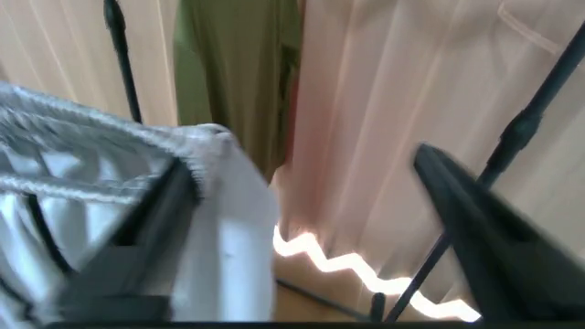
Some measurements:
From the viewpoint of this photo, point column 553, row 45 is 21.1 in away.
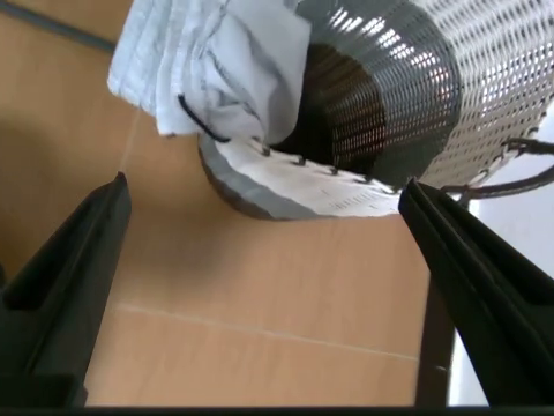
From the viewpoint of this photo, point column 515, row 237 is 34.5 in away.
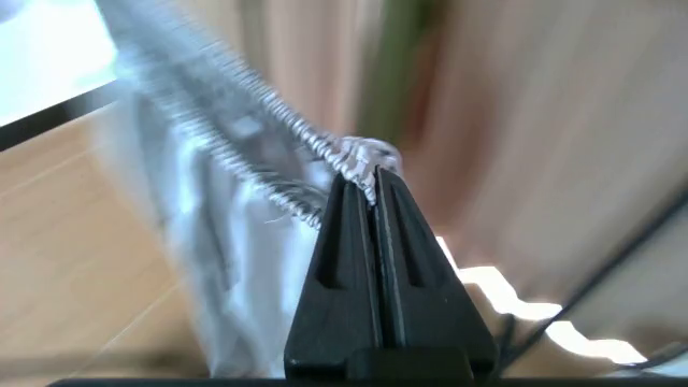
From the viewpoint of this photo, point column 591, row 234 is 32.8 in away.
